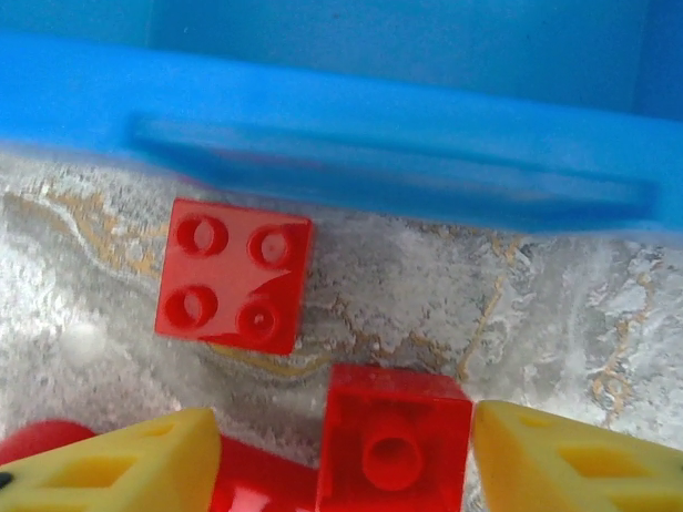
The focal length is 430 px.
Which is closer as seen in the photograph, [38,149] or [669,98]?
[38,149]

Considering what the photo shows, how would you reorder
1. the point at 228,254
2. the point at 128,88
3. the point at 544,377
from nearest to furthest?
the point at 128,88 → the point at 228,254 → the point at 544,377

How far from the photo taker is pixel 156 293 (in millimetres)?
115

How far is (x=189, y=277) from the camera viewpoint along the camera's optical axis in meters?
0.095

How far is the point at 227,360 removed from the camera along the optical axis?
116mm

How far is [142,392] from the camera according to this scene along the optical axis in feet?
0.380

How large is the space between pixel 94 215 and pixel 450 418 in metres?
0.103

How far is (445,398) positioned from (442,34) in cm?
8.9

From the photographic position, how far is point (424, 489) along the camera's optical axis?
9.5cm

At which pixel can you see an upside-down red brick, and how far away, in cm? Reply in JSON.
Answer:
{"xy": [395, 450], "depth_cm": 9.6}

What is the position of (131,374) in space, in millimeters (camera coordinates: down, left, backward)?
(32, 57, -116)

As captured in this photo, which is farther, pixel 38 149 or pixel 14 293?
pixel 14 293

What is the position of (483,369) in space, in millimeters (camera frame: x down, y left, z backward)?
(30, -38, -115)

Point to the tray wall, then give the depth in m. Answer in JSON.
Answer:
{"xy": [373, 139], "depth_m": 0.060}

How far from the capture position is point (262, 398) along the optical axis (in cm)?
11.6

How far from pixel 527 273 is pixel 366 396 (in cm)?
5.5

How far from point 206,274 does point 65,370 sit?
0.185 feet

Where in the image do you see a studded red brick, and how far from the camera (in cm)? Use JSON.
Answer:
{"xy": [234, 270], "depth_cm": 9.5}

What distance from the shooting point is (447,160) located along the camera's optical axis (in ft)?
0.200

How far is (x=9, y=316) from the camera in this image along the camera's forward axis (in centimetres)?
11.6
